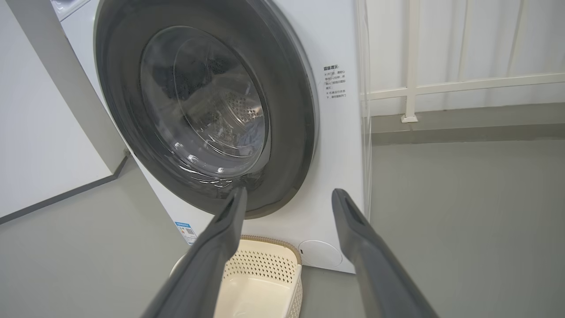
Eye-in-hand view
* **pixel x=456, y=160 range from camera:** 82.6 cm.
* **the white wall panel at x=43, y=133 range from camera:** 118.9 cm.
* **pixel x=157, y=280 range from camera:** 62.7 cm.
* **pixel x=501, y=21 range from camera:** 75.0 cm.
